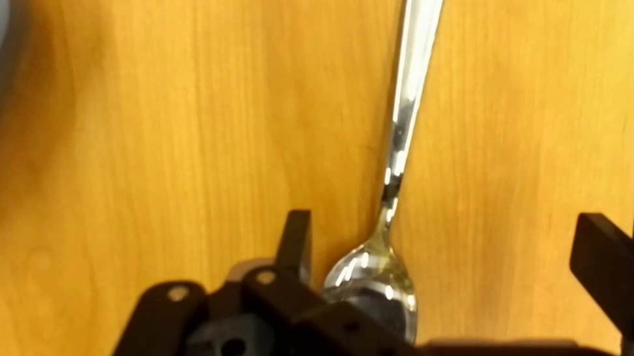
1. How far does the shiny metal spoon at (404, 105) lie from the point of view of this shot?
about 0.187m
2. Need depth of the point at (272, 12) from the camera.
about 0.185m
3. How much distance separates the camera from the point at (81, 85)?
about 0.192m
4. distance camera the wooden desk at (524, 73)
about 0.183m
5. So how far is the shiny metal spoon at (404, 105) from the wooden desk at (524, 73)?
about 0.049m
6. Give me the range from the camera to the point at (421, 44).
about 0.183m
